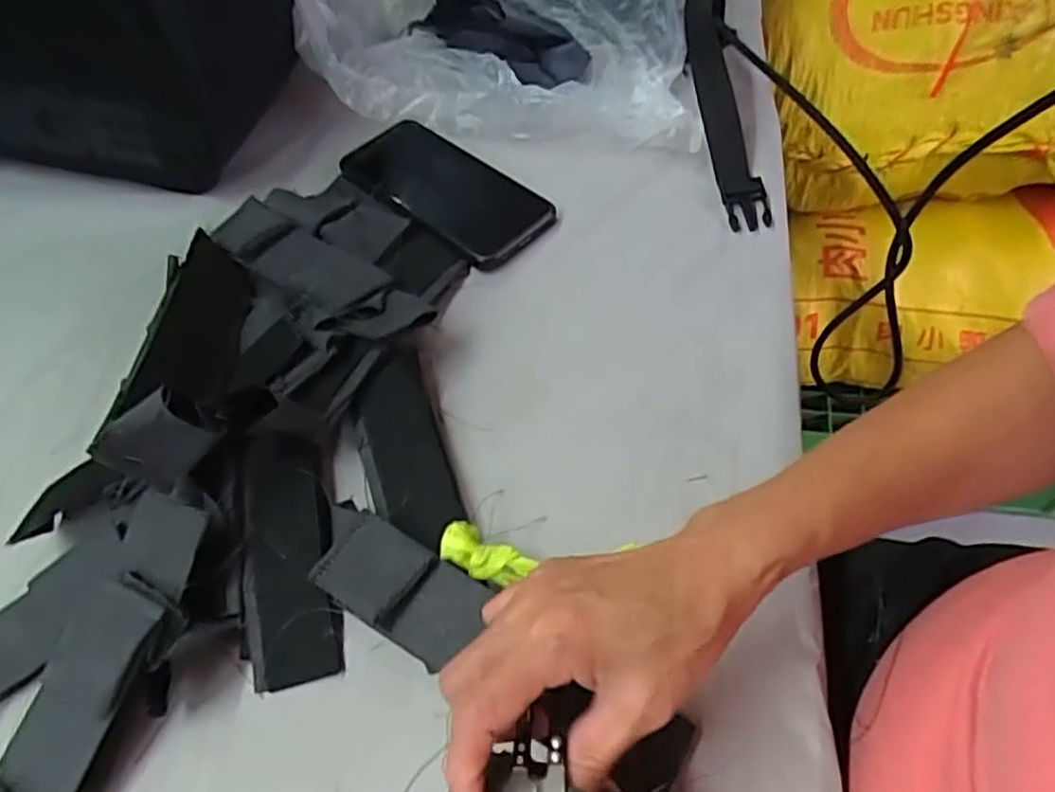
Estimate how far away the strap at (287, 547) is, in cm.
38.9
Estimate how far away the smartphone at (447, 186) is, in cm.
52.8
